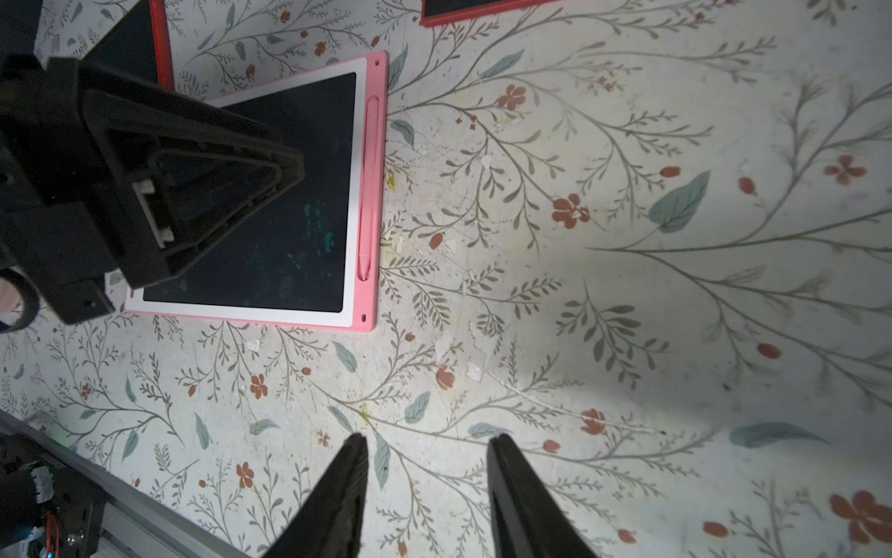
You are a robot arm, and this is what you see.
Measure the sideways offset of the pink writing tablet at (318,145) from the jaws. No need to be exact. left: 9 cm
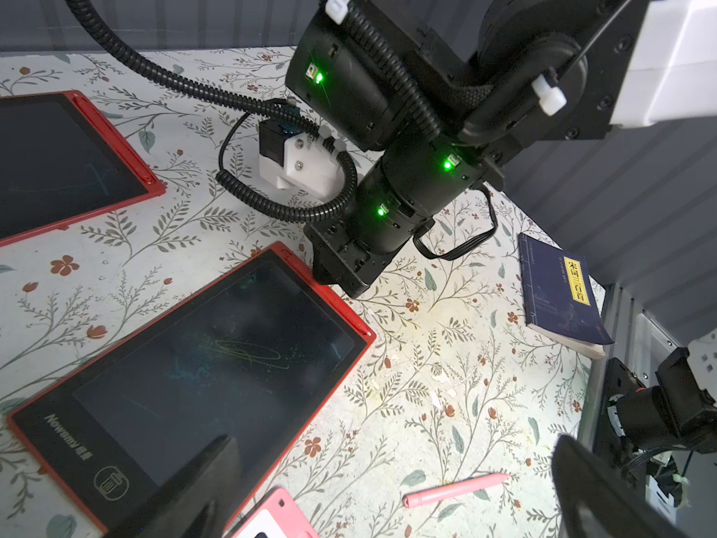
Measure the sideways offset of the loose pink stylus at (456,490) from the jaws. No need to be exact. right: 6 cm
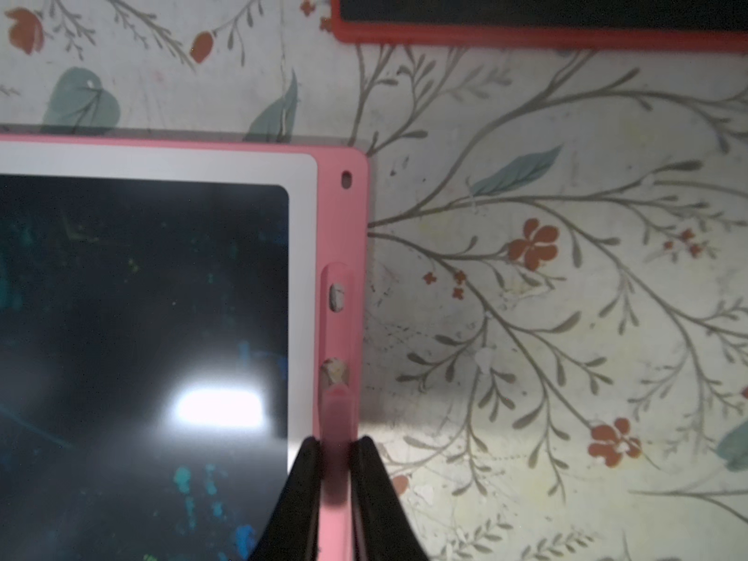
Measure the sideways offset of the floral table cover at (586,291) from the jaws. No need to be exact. right: 8 cm
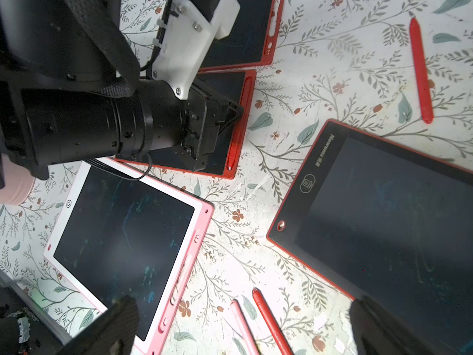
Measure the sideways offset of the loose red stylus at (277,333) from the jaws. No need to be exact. right: 3 cm
